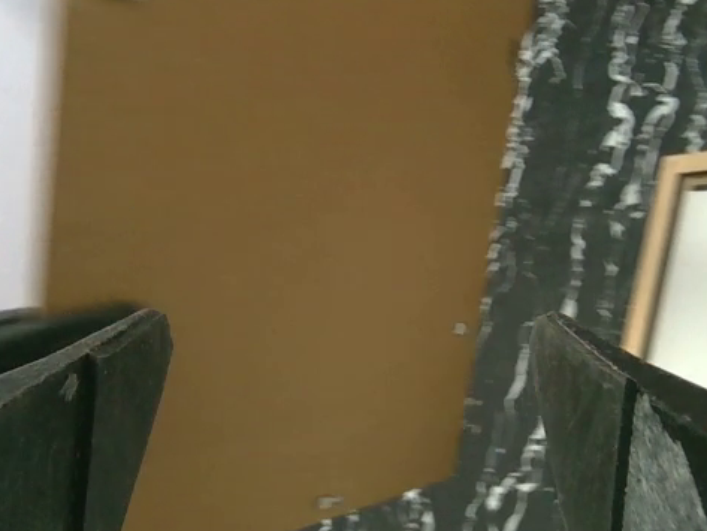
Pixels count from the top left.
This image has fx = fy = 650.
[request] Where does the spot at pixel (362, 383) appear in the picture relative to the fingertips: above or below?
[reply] Below
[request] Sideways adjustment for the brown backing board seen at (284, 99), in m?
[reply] Left 0.039 m
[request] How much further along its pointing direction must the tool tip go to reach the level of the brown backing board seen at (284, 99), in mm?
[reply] 189 mm
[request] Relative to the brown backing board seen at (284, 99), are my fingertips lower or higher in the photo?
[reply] Lower
